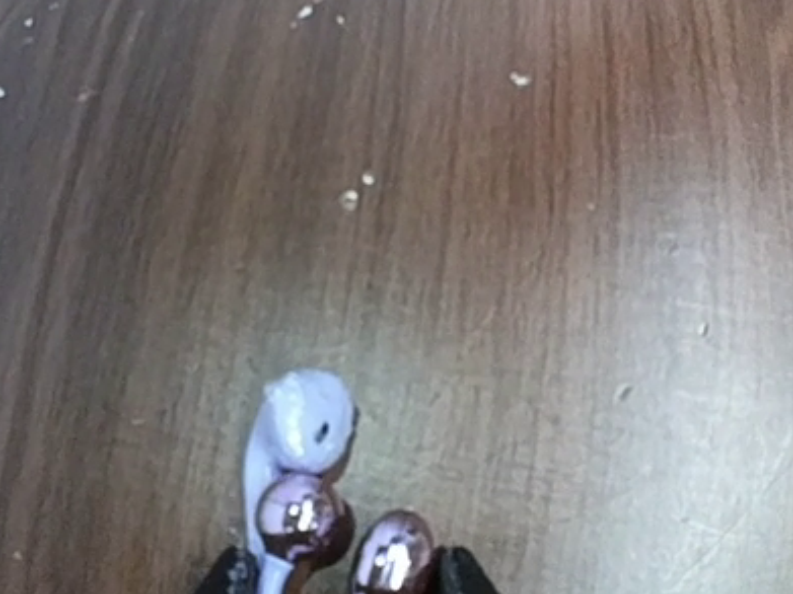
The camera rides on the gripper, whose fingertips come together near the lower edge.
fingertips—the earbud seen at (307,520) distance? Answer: about 1.4 centimeters
